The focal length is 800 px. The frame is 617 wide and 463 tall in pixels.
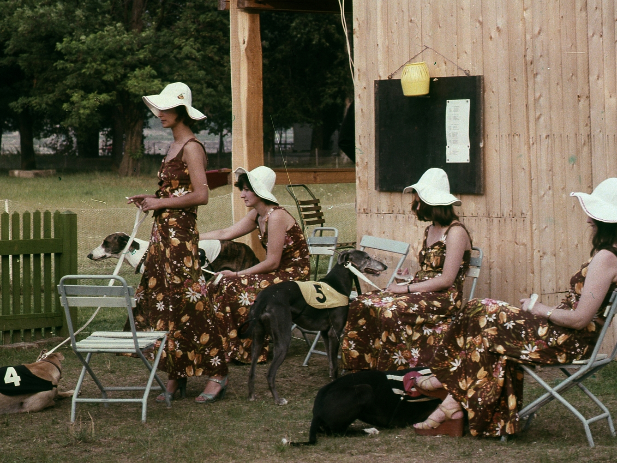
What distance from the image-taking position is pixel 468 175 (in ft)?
21.5

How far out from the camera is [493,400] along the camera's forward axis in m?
4.33

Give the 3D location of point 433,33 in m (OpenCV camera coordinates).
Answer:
(1.04, -1.65, 6.68)

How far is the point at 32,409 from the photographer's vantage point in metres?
5.08

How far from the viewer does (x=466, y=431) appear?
180 inches

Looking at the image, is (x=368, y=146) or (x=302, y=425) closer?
(x=302, y=425)

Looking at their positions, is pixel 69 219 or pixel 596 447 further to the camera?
pixel 69 219

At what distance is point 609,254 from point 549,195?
2.17 m

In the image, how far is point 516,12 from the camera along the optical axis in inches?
247

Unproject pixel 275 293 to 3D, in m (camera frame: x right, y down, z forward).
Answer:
(-0.22, 0.42, 5.35)

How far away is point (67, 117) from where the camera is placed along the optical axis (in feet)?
111

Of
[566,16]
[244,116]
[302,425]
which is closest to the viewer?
[302,425]

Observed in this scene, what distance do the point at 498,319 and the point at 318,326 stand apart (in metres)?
1.58

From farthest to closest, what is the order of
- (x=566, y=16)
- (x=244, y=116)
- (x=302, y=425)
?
(x=244, y=116)
(x=566, y=16)
(x=302, y=425)

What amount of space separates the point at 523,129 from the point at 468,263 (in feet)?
4.67

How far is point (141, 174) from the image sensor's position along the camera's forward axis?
3486 centimetres

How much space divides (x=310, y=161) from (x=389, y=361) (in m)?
33.8

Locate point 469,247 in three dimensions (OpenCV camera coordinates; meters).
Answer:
(1.09, 0.11, 5.45)

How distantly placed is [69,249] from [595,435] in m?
4.83

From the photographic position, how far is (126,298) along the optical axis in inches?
183

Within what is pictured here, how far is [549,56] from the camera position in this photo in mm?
6232

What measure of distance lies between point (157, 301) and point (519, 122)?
3159 mm

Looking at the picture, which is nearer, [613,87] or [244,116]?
[613,87]
